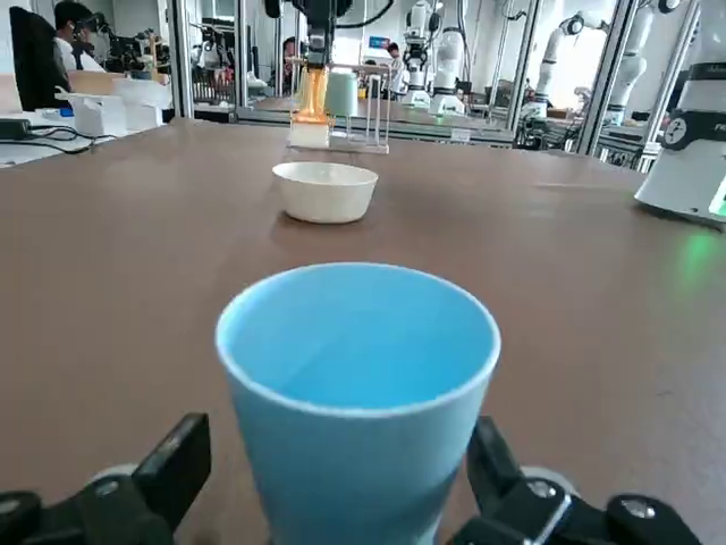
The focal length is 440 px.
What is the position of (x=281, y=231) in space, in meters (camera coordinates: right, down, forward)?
(-0.084, -0.049, 0.449)

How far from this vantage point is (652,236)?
0.548 meters

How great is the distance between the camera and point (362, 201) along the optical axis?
19.14 inches

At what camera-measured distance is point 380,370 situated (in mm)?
152

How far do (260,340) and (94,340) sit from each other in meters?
0.170

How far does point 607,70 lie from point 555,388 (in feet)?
4.271

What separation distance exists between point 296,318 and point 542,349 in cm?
19.7

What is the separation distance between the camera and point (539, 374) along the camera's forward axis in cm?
25.4

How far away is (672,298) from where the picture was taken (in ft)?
1.227

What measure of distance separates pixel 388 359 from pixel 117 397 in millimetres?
140

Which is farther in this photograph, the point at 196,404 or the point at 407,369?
the point at 196,404

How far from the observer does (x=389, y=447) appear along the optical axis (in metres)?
0.093

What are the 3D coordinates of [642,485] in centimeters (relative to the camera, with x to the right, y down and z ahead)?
(11.8, 8.8, 18.5)

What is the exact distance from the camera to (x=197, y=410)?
20.4cm

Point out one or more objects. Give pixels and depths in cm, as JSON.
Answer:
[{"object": "cup", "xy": [357, 385], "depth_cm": 15.5}]

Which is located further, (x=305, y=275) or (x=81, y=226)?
(x=81, y=226)

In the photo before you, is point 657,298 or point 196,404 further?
point 657,298

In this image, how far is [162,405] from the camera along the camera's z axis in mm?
204
